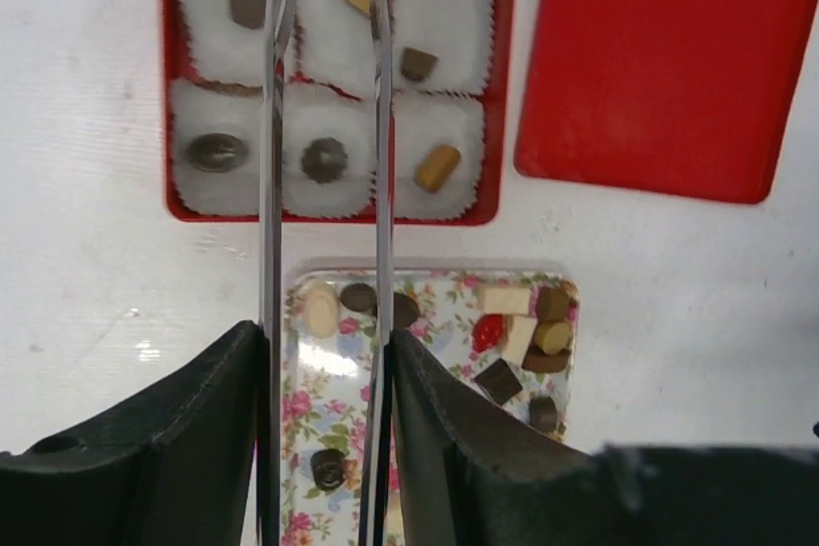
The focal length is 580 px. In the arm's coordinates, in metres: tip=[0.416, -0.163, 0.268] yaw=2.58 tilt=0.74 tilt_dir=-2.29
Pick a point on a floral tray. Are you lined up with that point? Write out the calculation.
Floral tray: at (326, 365)
Where the gripper would land if it went straight down: (289, 239)
Offset right in the image ≈ 0.025 m
Offset up in the image ≈ -0.091 m
Image right, in the arm's axes = (cos(yaw), sin(yaw)) = (cos(2.58), sin(2.58)) = (-0.846, 0.533)
Image up, in the arm's axes = (-sin(yaw), cos(yaw)) = (-0.533, -0.846)
Move = offset right * image right + offset up * image up = 0.025 * (-0.846, 0.533) + (-0.091) * (-0.533, -0.846) = (0.027, 0.090) m
Target = tip + move = (0.416, -0.163) + (0.027, 0.090) = (0.443, -0.073) m
Length of the move = sqrt(0.027^2 + 0.090^2) = 0.094 m
Lined up (within 0.02 m)? 0.094 >= 0.02, so no
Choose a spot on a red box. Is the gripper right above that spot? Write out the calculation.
Red box: at (172, 28)
Where the gripper would land if it went straight down: (289, 239)
Offset right in the image ≈ -0.071 m
Offset up in the image ≈ 0.131 m
Image right, in the arm's axes = (cos(yaw), sin(yaw)) = (cos(2.58), sin(2.58)) = (-0.846, 0.533)
Image up, in the arm's axes = (-sin(yaw), cos(yaw)) = (-0.533, -0.846)
Move = offset right * image right + offset up * image up = -0.071 * (-0.846, 0.533) + 0.131 * (-0.533, -0.846) = (-0.010, -0.149) m
Target = tip + move = (0.416, -0.163) + (-0.010, -0.149) = (0.406, -0.312) m
Length of the move = sqrt((-0.010)^2 + (-0.149)^2) = 0.149 m
Lined up (within 0.02 m)? 0.149 >= 0.02, so no
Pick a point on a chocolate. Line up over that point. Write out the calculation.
Chocolate: at (216, 151)
Where the gripper would land if it went straight down: (289, 239)
Offset right in the image ≈ -0.046 m
Offset up in the image ≈ 0.058 m
Image right, in the arm's axes = (cos(yaw), sin(yaw)) = (cos(2.58), sin(2.58)) = (-0.846, 0.533)
Image up, in the arm's axes = (-sin(yaw), cos(yaw)) = (-0.533, -0.846)
Move = offset right * image right + offset up * image up = -0.046 * (-0.846, 0.533) + 0.058 * (-0.533, -0.846) = (0.008, -0.074) m
Target = tip + move = (0.416, -0.163) + (0.008, -0.074) = (0.424, -0.237) m
Length of the move = sqrt(0.008^2 + (-0.074)^2) = 0.074 m
Lined up already (within 0.02 m)? 0.074 >= 0.02, so no
